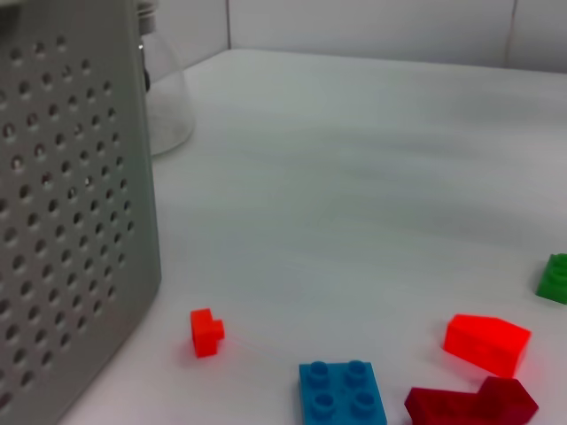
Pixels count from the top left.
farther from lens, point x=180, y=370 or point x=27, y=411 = Point x=180, y=370.
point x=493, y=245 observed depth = 0.332 meters.
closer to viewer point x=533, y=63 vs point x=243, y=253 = Point x=243, y=253.
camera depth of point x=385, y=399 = 0.227 meters.
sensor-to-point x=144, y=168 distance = 0.239 meters.
